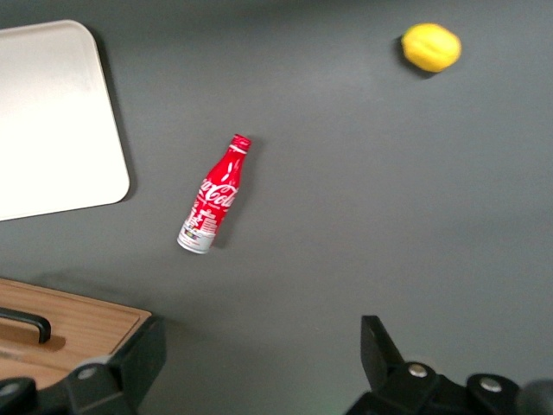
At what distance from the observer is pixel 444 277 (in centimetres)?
57.0

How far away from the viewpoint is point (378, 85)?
1.654ft

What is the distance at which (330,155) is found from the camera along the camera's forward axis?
524 millimetres

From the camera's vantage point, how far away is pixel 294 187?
0.533 meters

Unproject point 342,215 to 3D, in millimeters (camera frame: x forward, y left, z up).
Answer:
(544, -101, -13)

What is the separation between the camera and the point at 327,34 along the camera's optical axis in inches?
19.24

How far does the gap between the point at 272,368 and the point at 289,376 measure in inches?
1.34

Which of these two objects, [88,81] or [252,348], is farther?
[252,348]

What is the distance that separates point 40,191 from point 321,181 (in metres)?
0.448

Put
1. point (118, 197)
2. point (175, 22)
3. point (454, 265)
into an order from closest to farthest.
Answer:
point (175, 22)
point (118, 197)
point (454, 265)

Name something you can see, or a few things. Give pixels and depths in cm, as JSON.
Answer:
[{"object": "yellow lemon", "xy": [432, 47], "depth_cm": 45.6}, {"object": "tray", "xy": [52, 120], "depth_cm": 50.4}, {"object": "coke bottle", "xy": [215, 196], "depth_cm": 48.3}]

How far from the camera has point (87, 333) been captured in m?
0.474

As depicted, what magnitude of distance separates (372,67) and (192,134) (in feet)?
0.960

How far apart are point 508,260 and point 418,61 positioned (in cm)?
36.9

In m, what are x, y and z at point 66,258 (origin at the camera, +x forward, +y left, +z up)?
(0.549, 0.356, -0.084)

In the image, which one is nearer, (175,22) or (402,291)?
(175,22)

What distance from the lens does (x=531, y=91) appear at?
51.2cm

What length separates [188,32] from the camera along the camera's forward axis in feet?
1.590
